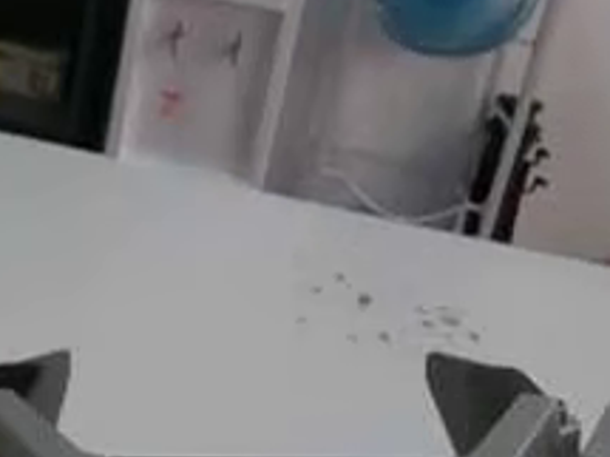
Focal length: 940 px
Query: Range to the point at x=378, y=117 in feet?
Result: Approx. 6.6 feet.
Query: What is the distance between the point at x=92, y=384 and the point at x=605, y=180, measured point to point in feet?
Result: Approx. 6.0 feet.
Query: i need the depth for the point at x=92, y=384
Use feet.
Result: Approx. 1.5 feet.
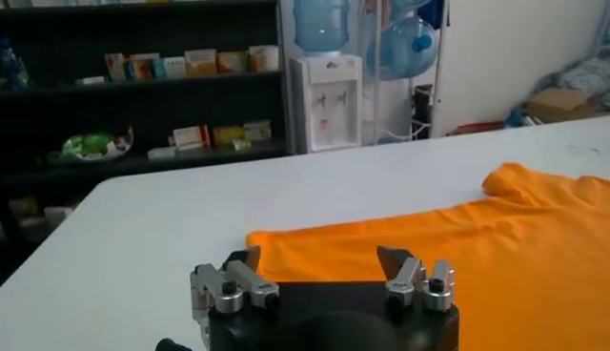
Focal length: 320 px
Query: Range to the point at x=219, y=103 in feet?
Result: Approx. 5.6 feet.
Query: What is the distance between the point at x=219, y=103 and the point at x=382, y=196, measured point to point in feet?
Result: Approx. 4.8 feet.
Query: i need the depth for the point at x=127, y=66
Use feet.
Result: Approx. 5.0 feet.
